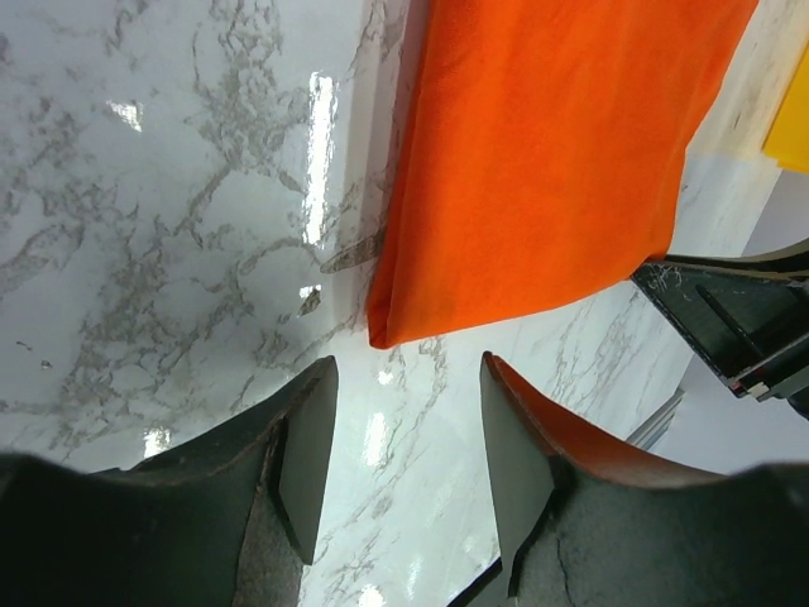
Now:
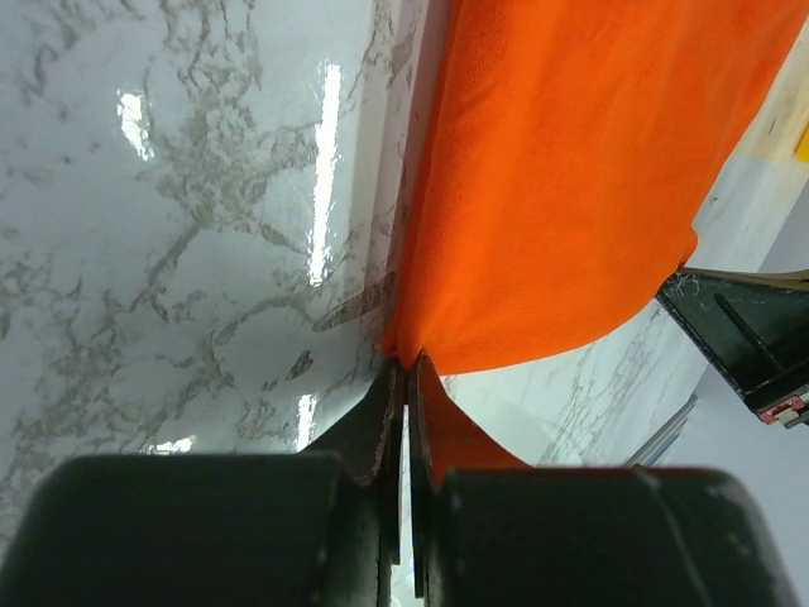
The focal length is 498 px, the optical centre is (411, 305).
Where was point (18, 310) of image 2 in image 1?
[90, 224]
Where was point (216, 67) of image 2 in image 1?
[247, 34]
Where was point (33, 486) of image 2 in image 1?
[91, 383]
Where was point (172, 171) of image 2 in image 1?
[211, 118]
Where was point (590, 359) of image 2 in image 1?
[572, 335]
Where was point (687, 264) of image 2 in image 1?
[667, 253]
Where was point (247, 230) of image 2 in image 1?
[267, 174]
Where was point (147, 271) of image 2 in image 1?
[188, 202]
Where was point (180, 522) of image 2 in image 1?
on the gripper
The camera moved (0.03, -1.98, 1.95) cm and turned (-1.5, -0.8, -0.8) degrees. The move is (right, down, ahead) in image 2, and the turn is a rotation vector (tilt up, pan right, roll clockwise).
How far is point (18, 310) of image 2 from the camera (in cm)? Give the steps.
Match in image 1: (90, 224)
Lens distortion: small
Without the rotation = (90, 224) rotated by (1.5, 0.8, 0.8) degrees = (100, 207)
Shift in y = 207 - 310 = -103 px
Pixels from centre = 207 - 305 = -98 px
Depth = (focal length * move down - pixels from centre * move ahead) / shift = (498 * (-1.98) - (-98) * 1.95) / (-103) = (-986.04 - (-191.1)) / (-103) = -794.94 / (-103) = 7.7 cm
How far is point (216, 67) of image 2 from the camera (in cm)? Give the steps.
Match in image 1: (247, 34)
Lens distortion: small
Without the rotation = (247, 34) rotated by (1.5, 0.8, 0.8) degrees = (256, 16)
Shift in y = 16 - 67 = -51 px
Pixels from centre = 16 - 305 = -289 px
Depth = (focal length * move down - pixels from centre * move ahead) / shift = (498 * (-1.98) - (-289) * 1.95) / (-51) = (-986.04 - (-563.55)) / (-51) = -422.49 / (-51) = 8.3 cm
